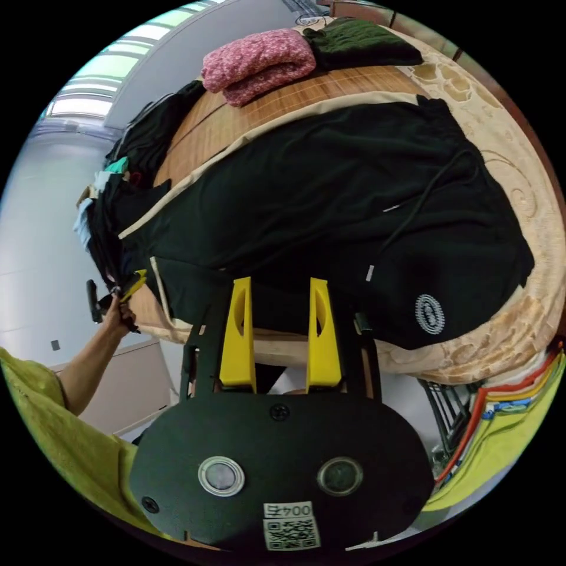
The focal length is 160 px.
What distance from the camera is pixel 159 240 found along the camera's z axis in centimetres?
51.3

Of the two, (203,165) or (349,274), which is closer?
(349,274)

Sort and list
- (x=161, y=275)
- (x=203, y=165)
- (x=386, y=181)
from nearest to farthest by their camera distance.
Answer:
1. (x=386, y=181)
2. (x=203, y=165)
3. (x=161, y=275)

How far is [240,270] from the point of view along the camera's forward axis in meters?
0.33

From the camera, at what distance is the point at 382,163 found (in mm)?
195

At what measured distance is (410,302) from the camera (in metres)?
0.20

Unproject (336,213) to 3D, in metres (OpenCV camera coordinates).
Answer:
(0.082, -0.116, 0.237)

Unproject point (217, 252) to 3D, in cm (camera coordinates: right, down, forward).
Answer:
(-15.7, -8.1, 36.3)

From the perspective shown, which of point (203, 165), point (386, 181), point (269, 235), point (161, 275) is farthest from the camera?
point (161, 275)

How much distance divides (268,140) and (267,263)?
290 millimetres

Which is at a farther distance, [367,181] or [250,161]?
[250,161]

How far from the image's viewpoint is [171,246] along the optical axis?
46.9 cm

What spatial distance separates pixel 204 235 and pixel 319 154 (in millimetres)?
330

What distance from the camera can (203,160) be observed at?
40.6 centimetres

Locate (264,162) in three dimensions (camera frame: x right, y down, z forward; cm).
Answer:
(-4.4, -27.3, 29.8)

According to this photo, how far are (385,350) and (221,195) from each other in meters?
0.48

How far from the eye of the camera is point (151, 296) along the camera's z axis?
585 millimetres

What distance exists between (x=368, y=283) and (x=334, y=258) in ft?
0.22

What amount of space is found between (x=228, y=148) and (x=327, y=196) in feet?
1.00

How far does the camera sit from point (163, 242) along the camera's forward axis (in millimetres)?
498

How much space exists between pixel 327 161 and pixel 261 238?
0.628ft

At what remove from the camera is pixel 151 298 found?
590mm

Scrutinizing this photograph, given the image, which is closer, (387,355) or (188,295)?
(387,355)
